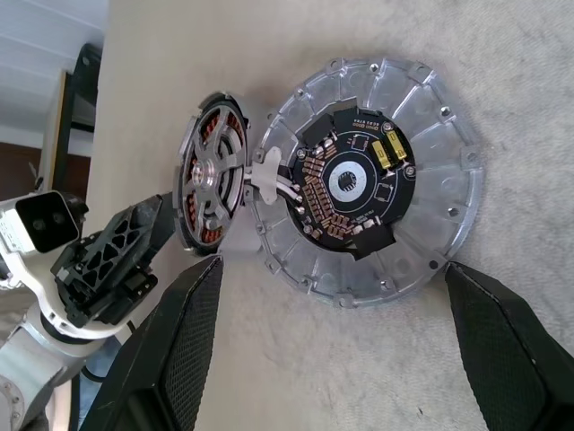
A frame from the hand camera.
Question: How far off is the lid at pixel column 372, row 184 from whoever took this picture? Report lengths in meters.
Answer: 0.12 m.

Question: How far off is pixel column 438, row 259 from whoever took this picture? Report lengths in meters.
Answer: 0.11 m.

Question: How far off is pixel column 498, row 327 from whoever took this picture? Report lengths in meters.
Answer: 0.08 m.

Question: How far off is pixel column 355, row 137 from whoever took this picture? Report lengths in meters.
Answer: 0.13 m.

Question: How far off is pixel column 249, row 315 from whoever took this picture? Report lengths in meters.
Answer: 0.20 m.

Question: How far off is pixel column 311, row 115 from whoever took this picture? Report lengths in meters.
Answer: 0.14 m.

